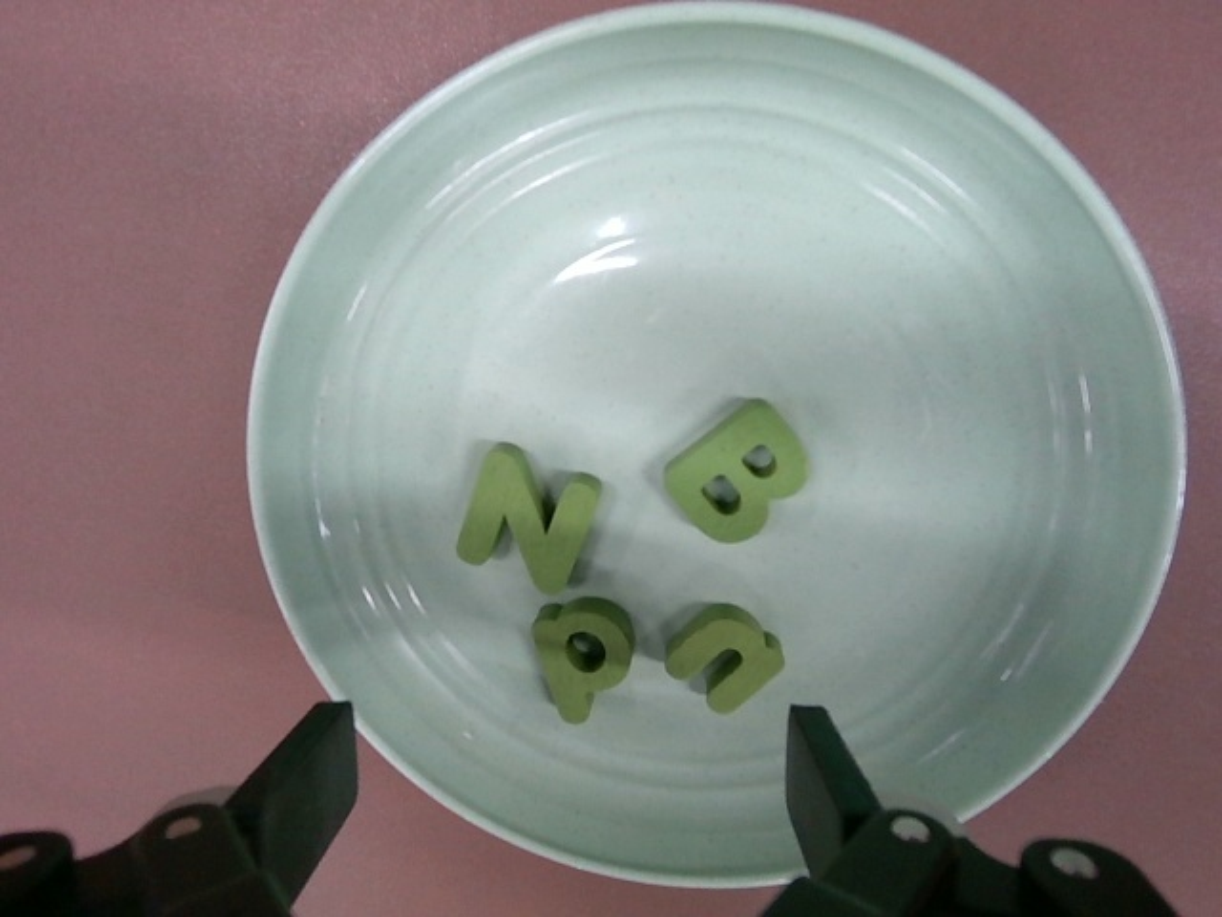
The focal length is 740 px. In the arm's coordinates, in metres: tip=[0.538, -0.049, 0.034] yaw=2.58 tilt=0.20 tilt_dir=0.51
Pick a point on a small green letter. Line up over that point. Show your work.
Small green letter: at (583, 639)
Spot straight below the gripper: (587, 678)
Offset right in the image ≈ -0.002 m
Offset up in the image ≈ 0.008 m
Image right, in the arm's axes = (cos(yaw), sin(yaw)) = (cos(2.58), sin(2.58)) = (-0.846, 0.533)
Image up, in the arm's axes = (-sin(yaw), cos(yaw)) = (-0.533, -0.846)
Move = offset right × image right + offset up × image up = -0.002 × (-0.846, 0.533) + 0.008 × (-0.533, -0.846) = (-0.003, -0.008) m
Target = tip + move = (0.538, -0.049) + (-0.003, -0.008) = (0.535, -0.057) m
Length of the move = √((-0.003)² + (-0.008)²) = 0.009 m
Lined up to begin with (within 0.02 m)? 0.009 < 0.02, so yes
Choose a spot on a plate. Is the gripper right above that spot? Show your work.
Plate: at (663, 218)
Spot straight below the gripper: (587, 678)
Offset right in the image ≈ 0.020 m
Offset up in the image ≈ 0.113 m
Image right, in the arm's axes = (cos(yaw), sin(yaw)) = (cos(2.58), sin(2.58)) = (-0.846, 0.533)
Image up, in the arm's axes = (-sin(yaw), cos(yaw)) = (-0.533, -0.846)
Move = offset right × image right + offset up × image up = 0.020 × (-0.846, 0.533) + 0.113 × (-0.533, -0.846) = (-0.077, -0.085) m
Target = tip + move = (0.538, -0.049) + (-0.077, -0.085) = (0.461, -0.134) m
Length of the move = √((-0.077)² + (-0.085)²) = 0.115 m
Lined up (within 0.02 m)? 0.115 ≥ 0.02, so no
